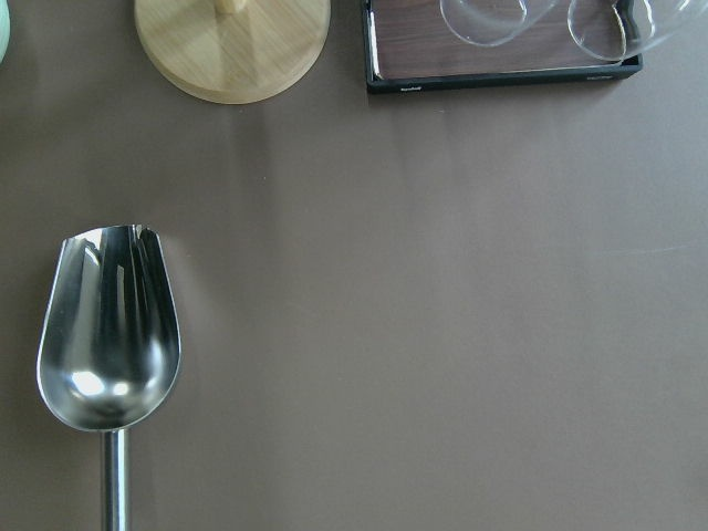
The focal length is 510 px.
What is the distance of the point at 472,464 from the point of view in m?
0.384

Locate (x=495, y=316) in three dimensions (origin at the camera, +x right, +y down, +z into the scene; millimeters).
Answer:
(107, 41, 390)

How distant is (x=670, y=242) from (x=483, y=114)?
176 millimetres

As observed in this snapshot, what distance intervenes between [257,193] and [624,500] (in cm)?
36.2

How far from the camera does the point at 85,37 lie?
0.397 m

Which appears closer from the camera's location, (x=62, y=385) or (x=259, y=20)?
(x=62, y=385)

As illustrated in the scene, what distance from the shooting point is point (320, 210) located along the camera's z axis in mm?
393

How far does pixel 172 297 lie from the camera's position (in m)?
0.378

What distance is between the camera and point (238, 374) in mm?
384

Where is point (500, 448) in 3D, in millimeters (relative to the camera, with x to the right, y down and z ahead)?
(109, 139, 385)

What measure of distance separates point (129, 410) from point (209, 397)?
55 millimetres

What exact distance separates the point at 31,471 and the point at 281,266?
0.785ft

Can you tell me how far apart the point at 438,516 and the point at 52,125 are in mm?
417

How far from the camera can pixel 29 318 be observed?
384mm

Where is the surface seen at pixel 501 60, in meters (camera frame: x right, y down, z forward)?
(0.114, -0.158, 0.397)

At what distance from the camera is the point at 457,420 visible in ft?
1.264

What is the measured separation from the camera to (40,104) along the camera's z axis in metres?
0.393

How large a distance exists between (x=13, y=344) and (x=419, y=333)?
0.305 meters

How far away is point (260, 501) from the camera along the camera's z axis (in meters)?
0.379
